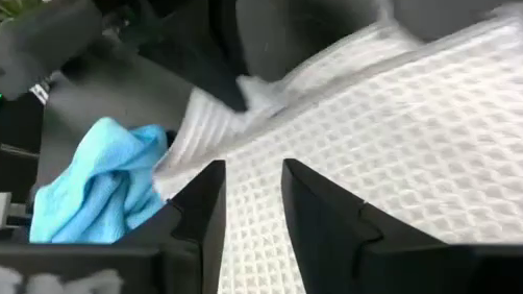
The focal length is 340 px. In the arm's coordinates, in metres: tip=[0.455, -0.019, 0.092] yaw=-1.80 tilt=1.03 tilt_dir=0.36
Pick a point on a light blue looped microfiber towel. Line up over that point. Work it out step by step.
Light blue looped microfiber towel: pixel (99, 200)
Spot straight below the gripper: (359, 206)
Gap right in the image ≈ -0.184 m
Gap up in the image ≈ 0.021 m
Image right, in the arm's axes = (cos(yaw), sin(yaw)) = (cos(-1.80), sin(-1.80)) = (-0.227, -0.974)
Image up, in the arm's axes = (-sin(yaw), cos(yaw)) = (0.974, -0.227)
Move = gap right * image right + gap up * image up = -0.184 * (-0.227, -0.974) + 0.021 * (0.974, -0.227) = (0.062, 0.174) m
Goal = tip + move = (0.455, -0.019) + (0.062, 0.174) = (0.517, 0.155) m
Distance to move = sqrt(0.062^2 + 0.174^2) = 0.185 m
Lined up to begin with (within 0.02 m)? 0.185 >= 0.02, so no
